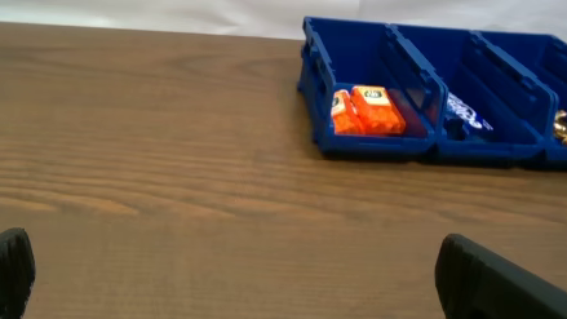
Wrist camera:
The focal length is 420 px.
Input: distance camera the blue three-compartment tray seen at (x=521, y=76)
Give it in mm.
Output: 387 millimetres
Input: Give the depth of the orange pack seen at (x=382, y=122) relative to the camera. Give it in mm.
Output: 385 millimetres
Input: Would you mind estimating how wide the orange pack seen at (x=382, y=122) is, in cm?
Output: 3.5 centimetres
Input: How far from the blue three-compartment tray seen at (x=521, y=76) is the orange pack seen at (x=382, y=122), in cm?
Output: 13.7 centimetres
